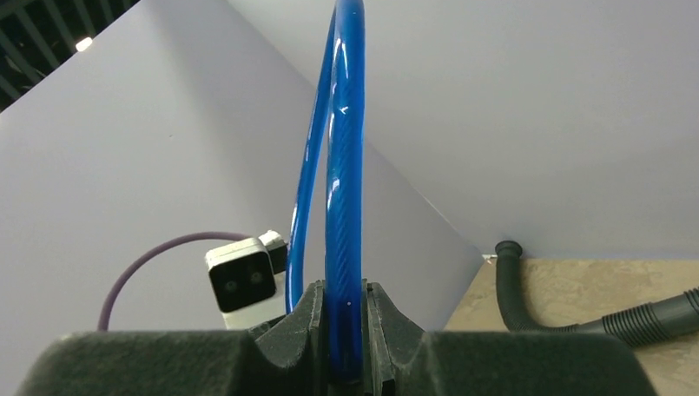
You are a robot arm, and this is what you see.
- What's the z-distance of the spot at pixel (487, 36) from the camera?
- Its depth is about 48.3cm.
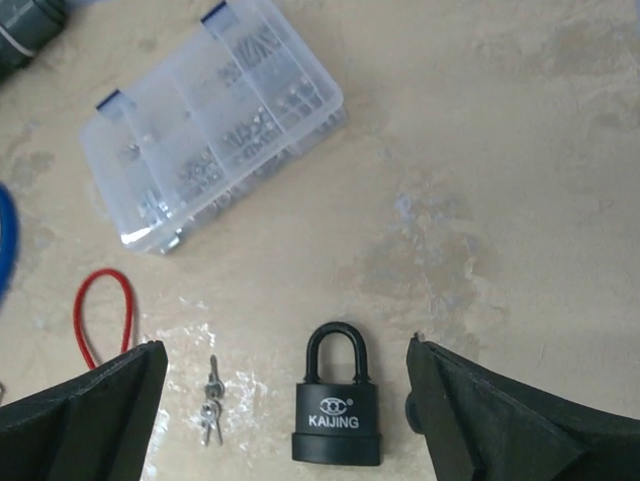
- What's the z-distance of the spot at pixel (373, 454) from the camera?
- Its depth is about 26.3cm.
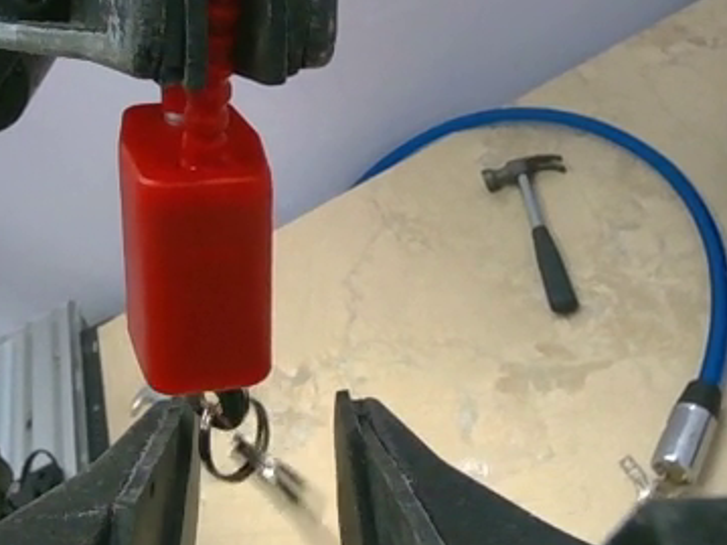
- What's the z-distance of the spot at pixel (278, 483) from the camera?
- Its depth is about 61.8cm.
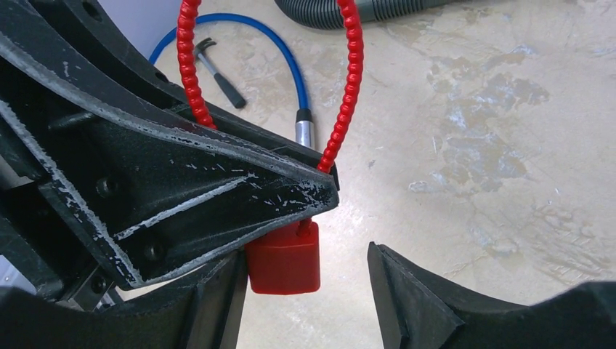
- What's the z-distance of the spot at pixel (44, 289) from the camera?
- Its depth is about 10.0cm.
